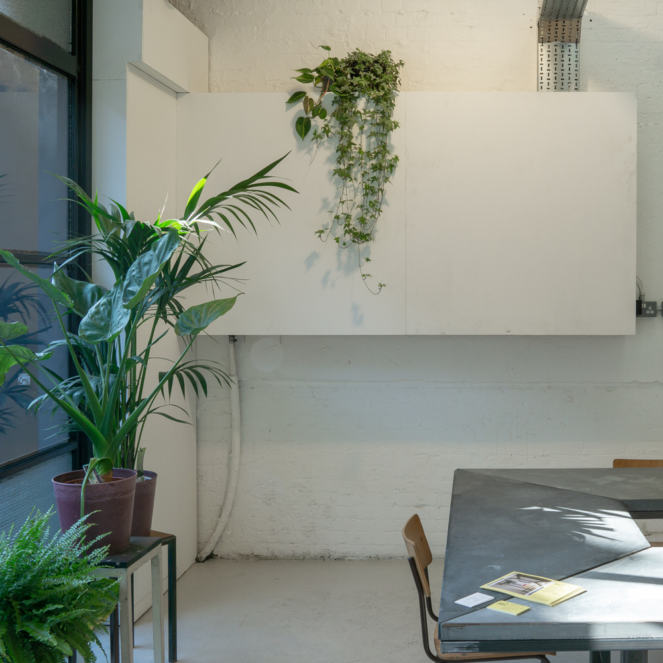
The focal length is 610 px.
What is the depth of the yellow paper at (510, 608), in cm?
157.6
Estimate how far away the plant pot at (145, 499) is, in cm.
256.8
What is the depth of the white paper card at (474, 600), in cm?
163.7
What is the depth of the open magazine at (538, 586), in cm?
168.7
